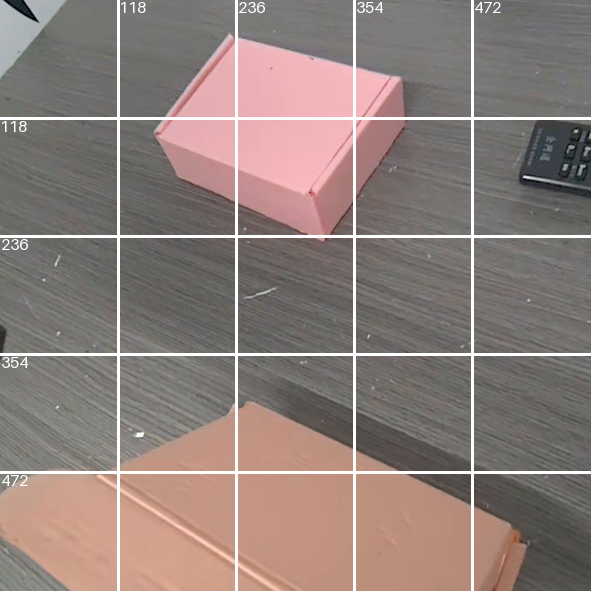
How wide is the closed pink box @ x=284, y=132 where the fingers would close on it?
0.112 meters
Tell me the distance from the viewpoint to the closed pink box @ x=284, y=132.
0.394 meters
